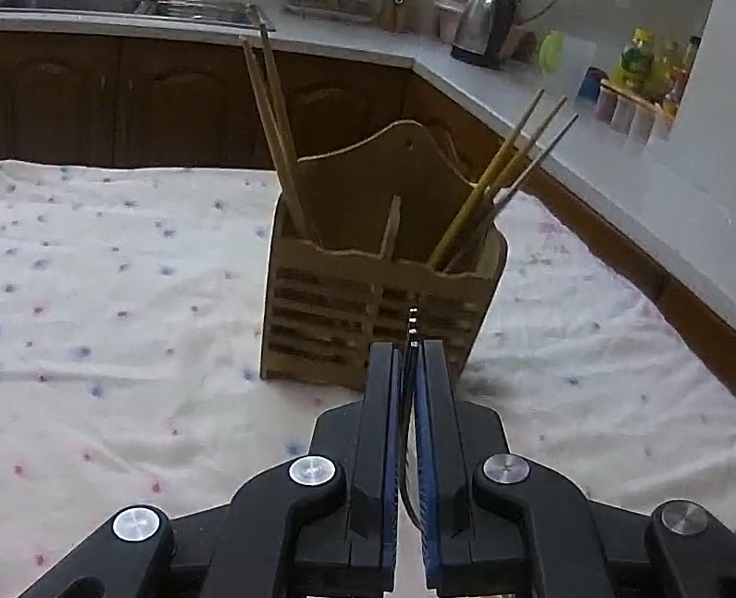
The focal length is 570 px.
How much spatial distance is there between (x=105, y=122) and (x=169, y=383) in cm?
102.8

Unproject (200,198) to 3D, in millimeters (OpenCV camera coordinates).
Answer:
(-174, -99, 563)

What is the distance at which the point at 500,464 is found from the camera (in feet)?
0.272

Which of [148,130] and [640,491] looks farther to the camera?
[148,130]

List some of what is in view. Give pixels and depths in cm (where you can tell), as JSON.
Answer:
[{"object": "chopsticks", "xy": [274, 135]}, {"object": "wooden utensil holder", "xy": [380, 311], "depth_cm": 34.0}, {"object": "cloth", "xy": [47, 320], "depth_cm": 37.3}]

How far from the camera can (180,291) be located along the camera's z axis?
0.440 metres

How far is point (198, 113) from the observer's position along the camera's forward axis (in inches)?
47.52

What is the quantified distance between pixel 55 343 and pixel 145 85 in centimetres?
96.7

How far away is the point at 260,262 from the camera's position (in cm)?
49.8

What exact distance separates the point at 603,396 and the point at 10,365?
44.5 cm

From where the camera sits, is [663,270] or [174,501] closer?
[174,501]

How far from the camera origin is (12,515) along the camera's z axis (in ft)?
0.811

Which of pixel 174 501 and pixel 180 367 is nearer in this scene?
pixel 174 501

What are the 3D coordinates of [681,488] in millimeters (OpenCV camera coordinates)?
(226, 149, 359)

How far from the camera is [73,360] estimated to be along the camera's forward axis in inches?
13.80

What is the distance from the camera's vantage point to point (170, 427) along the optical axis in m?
0.331

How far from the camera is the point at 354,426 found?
3.82 inches

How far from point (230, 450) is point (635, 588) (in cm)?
29.4
